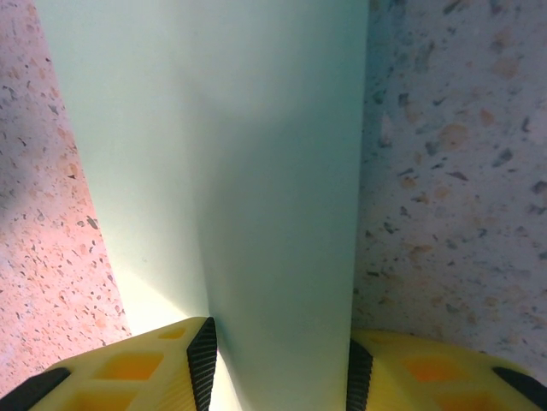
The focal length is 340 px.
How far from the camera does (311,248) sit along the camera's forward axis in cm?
7.7

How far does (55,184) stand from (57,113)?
0.084ft

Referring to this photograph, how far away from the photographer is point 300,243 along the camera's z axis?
0.254ft

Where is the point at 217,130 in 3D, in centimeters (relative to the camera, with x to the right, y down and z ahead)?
(-1.3, -1.8, 7.5)

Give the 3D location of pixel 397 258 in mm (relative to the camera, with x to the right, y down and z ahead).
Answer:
(27, 11, 73)

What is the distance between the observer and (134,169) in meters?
0.092

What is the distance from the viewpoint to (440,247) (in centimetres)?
6.8

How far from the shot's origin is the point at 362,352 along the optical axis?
0.073 meters

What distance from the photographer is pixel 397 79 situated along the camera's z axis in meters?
0.059

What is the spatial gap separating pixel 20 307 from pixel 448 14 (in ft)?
0.653

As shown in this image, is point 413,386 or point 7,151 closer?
point 413,386

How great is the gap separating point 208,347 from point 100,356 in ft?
0.090

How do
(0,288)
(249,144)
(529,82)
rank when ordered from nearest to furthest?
1. (529,82)
2. (249,144)
3. (0,288)

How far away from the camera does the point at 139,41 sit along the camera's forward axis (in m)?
0.075

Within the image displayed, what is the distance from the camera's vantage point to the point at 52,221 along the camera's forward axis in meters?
0.119

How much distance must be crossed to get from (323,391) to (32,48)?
0.399 ft

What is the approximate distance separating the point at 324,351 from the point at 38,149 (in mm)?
106

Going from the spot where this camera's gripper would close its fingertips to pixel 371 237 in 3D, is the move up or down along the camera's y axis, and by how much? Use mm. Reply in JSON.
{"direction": "up", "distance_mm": 28}

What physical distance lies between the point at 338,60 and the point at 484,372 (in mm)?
63

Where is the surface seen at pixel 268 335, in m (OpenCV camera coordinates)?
(-0.002, 0.034, 0.090)

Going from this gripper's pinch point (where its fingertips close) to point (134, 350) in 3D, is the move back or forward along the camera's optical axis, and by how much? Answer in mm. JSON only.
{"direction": "back", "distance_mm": 22}

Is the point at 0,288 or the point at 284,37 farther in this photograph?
the point at 0,288

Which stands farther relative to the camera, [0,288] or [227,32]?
[0,288]

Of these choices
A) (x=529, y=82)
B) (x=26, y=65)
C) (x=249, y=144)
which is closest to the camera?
(x=529, y=82)

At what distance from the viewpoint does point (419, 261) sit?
0.234ft

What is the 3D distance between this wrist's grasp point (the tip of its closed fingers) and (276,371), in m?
0.011

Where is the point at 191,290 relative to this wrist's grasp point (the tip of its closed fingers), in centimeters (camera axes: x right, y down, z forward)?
(-2.6, -1.0, 0.7)
